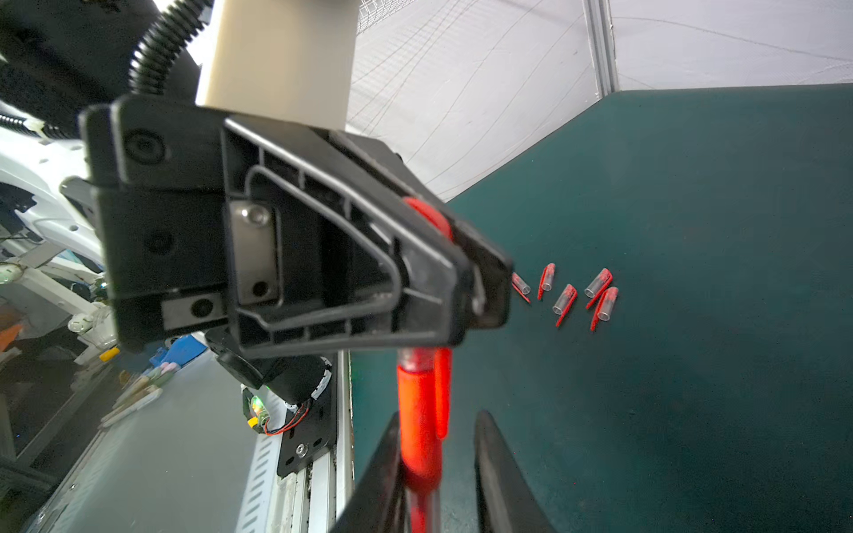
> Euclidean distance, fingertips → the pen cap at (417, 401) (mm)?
34
